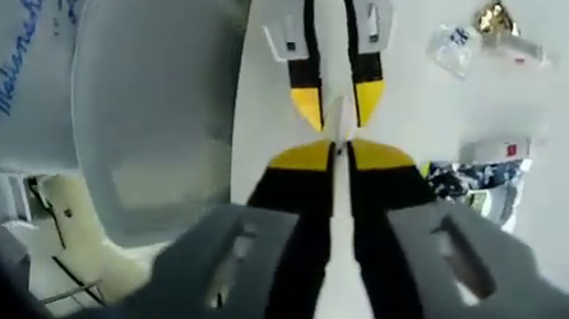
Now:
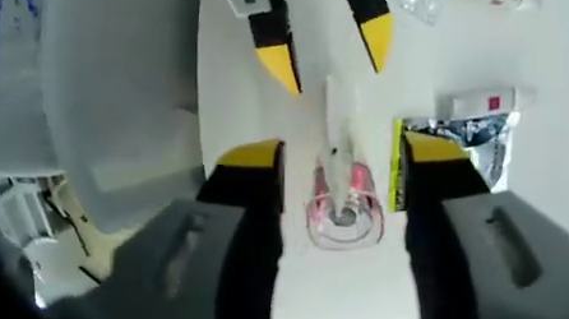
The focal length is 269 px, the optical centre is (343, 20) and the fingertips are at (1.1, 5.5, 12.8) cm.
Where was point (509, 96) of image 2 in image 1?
[524, 144]
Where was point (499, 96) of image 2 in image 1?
[516, 144]
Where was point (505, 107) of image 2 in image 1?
[521, 155]
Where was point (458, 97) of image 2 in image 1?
[480, 144]
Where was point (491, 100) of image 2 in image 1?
[509, 147]
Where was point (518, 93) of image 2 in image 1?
[532, 142]
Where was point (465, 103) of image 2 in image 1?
[485, 150]
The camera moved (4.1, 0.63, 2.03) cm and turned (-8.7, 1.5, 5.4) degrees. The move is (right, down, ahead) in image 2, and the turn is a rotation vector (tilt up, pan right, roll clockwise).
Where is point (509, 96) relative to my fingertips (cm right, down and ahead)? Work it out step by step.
In image 1: (524, 144)
Lens distortion: too large to triangulate
Depth by eye ≈ 24.8 cm
Right of the camera ≈ 18.5 cm
Down from the camera ≈ 8.5 cm
From the fingertips = (right, down, depth) - fingertips = (18.5, 8.5, 24.8) - (1.1, 5.5, 12.8) = (17.4, 3.0, 12.0) cm
Between the fingers? no
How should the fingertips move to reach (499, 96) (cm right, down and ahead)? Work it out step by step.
In image 1: (516, 144)
Lens distortion: too large to triangulate
Depth by eye ≈ 24.8 cm
Right of the camera ≈ 17.0 cm
Down from the camera ≈ 8.3 cm
From the fingertips = (right, down, depth) - fingertips = (17.0, 8.3, 24.8) - (1.1, 5.5, 12.8) = (15.9, 2.8, 12.0) cm
Between the fingers? no
